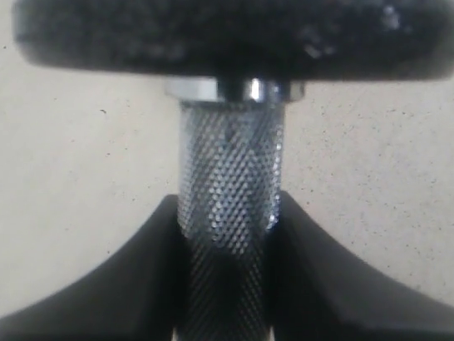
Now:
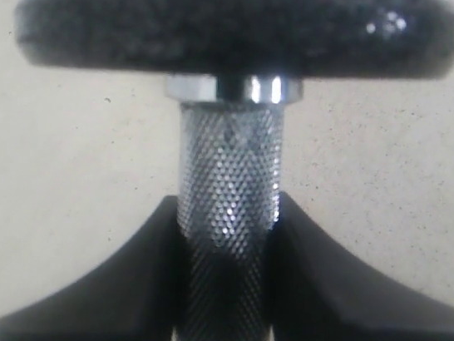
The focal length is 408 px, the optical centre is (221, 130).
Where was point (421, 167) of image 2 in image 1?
[413, 166]
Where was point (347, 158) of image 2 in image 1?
[341, 160]
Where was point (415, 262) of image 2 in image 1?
[411, 261]
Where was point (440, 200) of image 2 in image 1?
[433, 199]
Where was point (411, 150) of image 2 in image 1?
[403, 150]
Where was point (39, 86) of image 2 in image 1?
[35, 100]
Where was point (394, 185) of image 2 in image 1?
[388, 185]
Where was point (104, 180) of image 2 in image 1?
[102, 191]
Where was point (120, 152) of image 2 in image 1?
[117, 163]
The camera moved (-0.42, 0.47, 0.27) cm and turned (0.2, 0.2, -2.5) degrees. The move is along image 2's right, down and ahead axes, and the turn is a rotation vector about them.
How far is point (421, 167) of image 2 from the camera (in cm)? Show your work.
In image 1: (413, 166)
Lens distortion: small
Corrected for the turn = (413, 166) rotated by (-0.2, -0.2, 2.5) degrees = (410, 176)
Disparity in x = 410 - 421 = -11 px
Pixels from centre = 410 - 221 = 189 px
Depth = (focal length * move right - pixels from centre * move ahead) / disparity = (408 * (-0.42) - 189 * 0.27) / (-11) = (-171.36 - 51.03) / (-11) = -222.39 / (-11) = 20.2 cm
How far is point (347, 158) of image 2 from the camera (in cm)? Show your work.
In image 1: (341, 160)
Lens distortion: small
Corrected for the turn = (341, 160) rotated by (-0.2, -0.2, 2.5) degrees = (338, 167)
Disparity in x = 338 - 347 = -9 px, too small to triangulate
Estimated depth: about 22.0 cm
